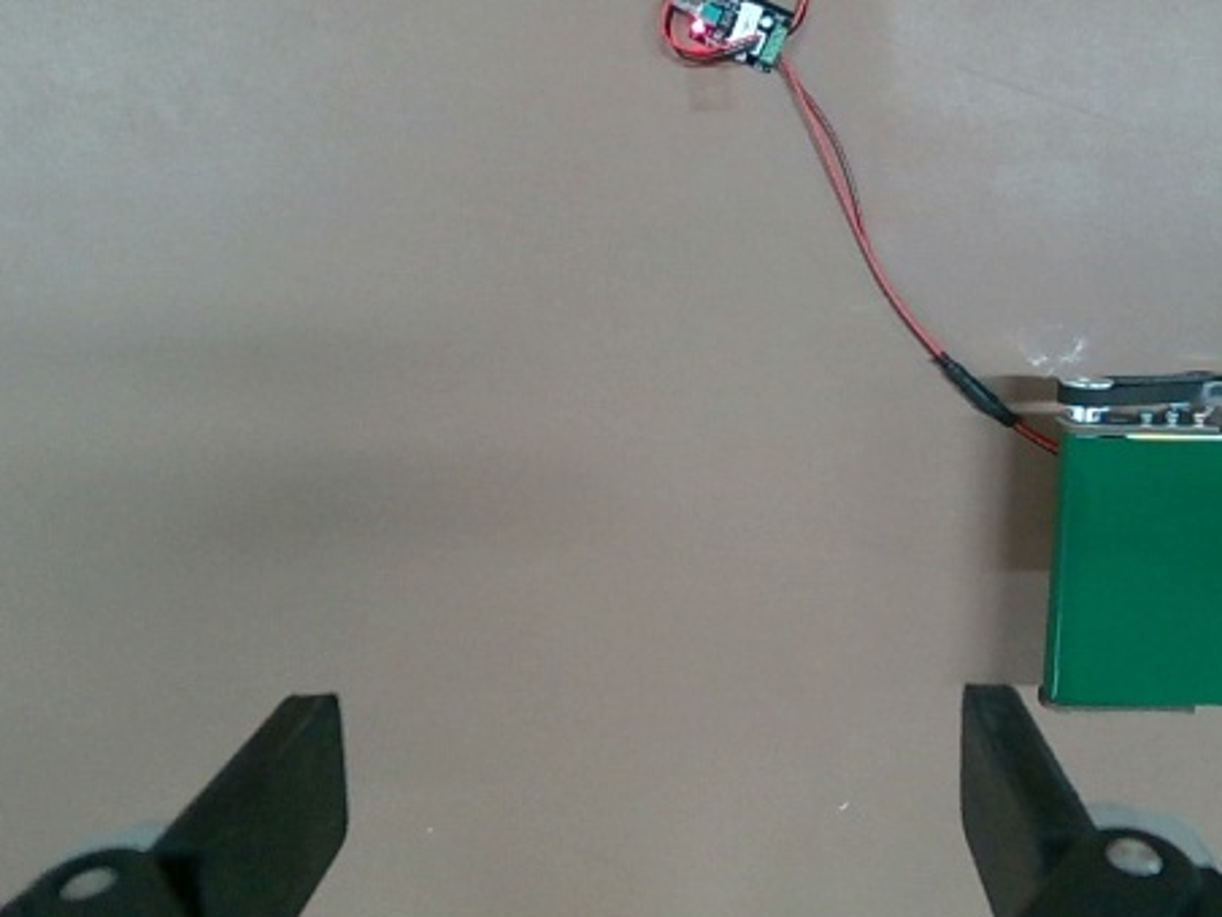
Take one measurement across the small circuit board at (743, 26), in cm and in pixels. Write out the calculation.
Physical size ≈ 5.1 cm
Edges: (697, 5), (783, 45)
Size in the image = √((783 - 697)² + (45 - 5)²) = 95 px
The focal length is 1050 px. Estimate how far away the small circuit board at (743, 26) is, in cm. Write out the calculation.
Distance = focal length × physical size / size in the image = 1050 × 5.1 / 95 = 56.4 cm
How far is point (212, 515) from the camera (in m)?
0.598
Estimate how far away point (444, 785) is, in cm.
62.5
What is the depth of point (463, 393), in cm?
59.6
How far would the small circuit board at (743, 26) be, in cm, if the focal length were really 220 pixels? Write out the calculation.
Distance = focal length × physical size / size in the image = 220 × 5.1 / 95 = 11.8 cm
